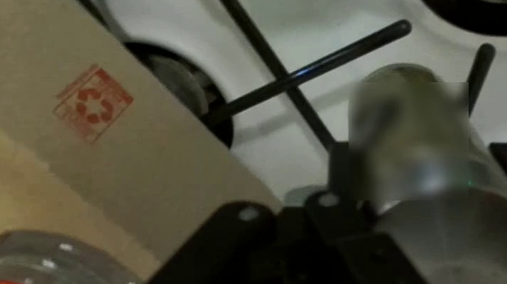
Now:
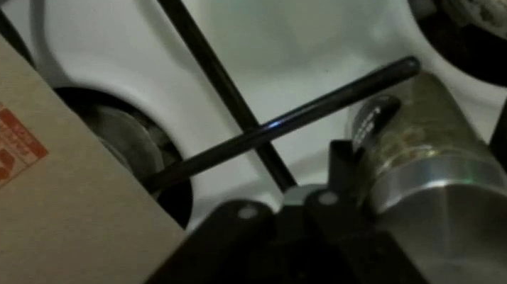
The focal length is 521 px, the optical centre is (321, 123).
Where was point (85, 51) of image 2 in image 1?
[140, 13]
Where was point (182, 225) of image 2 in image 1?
[228, 148]
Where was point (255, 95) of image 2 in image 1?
[281, 44]
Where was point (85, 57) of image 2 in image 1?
[141, 18]
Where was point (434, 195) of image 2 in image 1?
moved
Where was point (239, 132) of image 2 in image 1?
[271, 77]
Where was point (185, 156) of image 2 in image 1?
[227, 97]
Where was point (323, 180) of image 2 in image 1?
[338, 112]
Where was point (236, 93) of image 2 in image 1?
[269, 50]
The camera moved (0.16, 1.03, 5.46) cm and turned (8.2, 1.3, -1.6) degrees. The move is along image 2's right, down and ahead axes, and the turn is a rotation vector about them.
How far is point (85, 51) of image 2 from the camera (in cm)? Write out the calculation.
In image 1: (140, 13)
Lens distortion: small
With the camera's turn undone = (140, 13) rotated by (-8.2, -1.3, 1.6) degrees = (133, 83)
Shift in x = 133 − 85 = 48 px
Pixels from centre = 133 − 321 = -188 px
Depth = (focal length × move right − pixels from centre × move ahead) ÷ shift = (521 × 0.16 − (-188) × 5.46) ÷ 48 = (83.36 − (-1026.48)) ÷ 48 = 1109.84 ÷ 48 = 23.1 cm
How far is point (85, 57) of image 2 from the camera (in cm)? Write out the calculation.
In image 1: (141, 18)
Lens distortion: small
With the camera's turn undone = (141, 18) rotated by (-8.2, -1.3, 1.6) degrees = (133, 88)
Shift in x = 133 − 85 = 48 px
Pixels from centre = 133 − 321 = -188 px
Depth = (focal length × move right − pixels from centre × move ahead) ÷ shift = (521 × 0.16 − (-188) × 5.46) ÷ 48 = (83.36 − (-1026.48)) ÷ 48 = 1109.84 ÷ 48 = 23.1 cm
